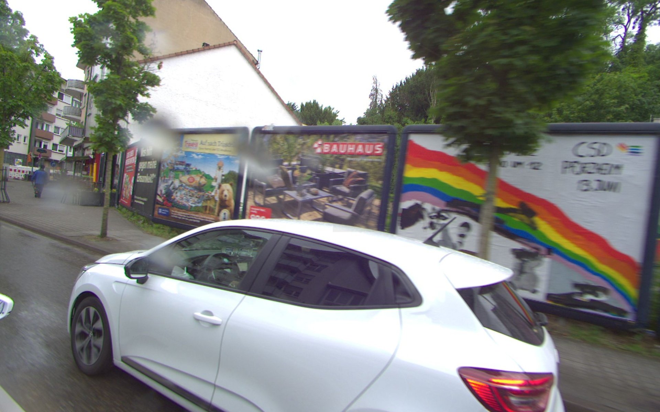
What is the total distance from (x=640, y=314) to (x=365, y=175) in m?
4.70

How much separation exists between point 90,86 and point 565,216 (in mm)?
10456

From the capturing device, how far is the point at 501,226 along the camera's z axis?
5582 mm

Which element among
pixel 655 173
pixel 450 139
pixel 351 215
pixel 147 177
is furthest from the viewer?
pixel 147 177

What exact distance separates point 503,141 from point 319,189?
163 inches

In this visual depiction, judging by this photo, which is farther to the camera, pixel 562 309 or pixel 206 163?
pixel 206 163

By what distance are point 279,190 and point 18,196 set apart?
754 inches

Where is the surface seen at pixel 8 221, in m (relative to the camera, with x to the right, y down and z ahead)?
(-9.68, 0.17, 10.15)

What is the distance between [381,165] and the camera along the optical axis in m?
6.72

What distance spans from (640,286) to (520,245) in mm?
1541

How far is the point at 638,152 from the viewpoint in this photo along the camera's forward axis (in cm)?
481

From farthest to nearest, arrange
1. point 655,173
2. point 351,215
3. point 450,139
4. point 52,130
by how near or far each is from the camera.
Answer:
1. point 52,130
2. point 351,215
3. point 655,173
4. point 450,139

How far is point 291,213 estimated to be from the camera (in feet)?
25.6

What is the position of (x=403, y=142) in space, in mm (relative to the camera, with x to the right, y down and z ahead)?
(1375, -1346, 6488)

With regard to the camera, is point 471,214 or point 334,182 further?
point 334,182

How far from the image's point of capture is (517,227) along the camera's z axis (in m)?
5.51

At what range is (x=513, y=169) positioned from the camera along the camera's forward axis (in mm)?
5598

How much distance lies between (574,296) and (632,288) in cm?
70

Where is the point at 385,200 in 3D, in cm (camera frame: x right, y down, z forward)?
(104, -27, 659)

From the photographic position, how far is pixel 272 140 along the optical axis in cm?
814

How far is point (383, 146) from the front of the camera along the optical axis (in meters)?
6.68

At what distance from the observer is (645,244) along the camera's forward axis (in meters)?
4.72

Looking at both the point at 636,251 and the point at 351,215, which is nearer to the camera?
the point at 636,251
